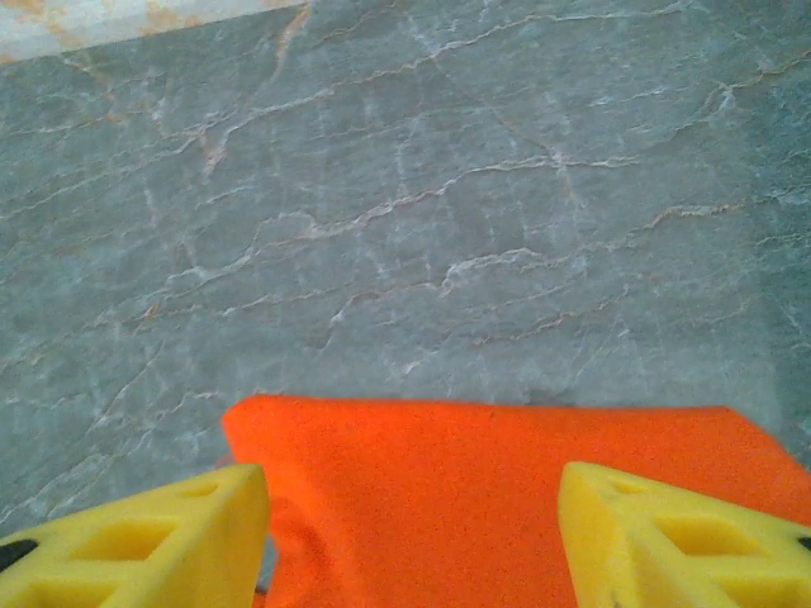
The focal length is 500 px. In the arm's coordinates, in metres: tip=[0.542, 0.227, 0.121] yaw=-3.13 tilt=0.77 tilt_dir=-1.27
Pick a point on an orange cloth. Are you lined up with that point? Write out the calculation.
Orange cloth: at (409, 506)
Spot straight below the gripper: (476, 464)
Offset right in the image ~ -0.024 m
Offset up in the image ~ -0.014 m
Image right, in the arm's axes = (cos(yaw), sin(yaw)) = (cos(-3.13), sin(-3.13)) = (-1.000, -0.012)
Image up, in the arm's axes = (-sin(yaw), cos(yaw)) = (0.012, -1.000)
Move = offset right * image right + offset up * image up = -0.024 * (-1.000, -0.012) + (-0.014) * (0.012, -1.000) = (0.024, 0.014) m
Target = tip + move = (0.542, 0.227) + (0.024, 0.014) = (0.566, 0.241) m
Distance to move = sqrt(0.024**2 + 0.014**2) = 0.028 m
Lined up (within 0.02 m)? 0.028 >= 0.02, so no
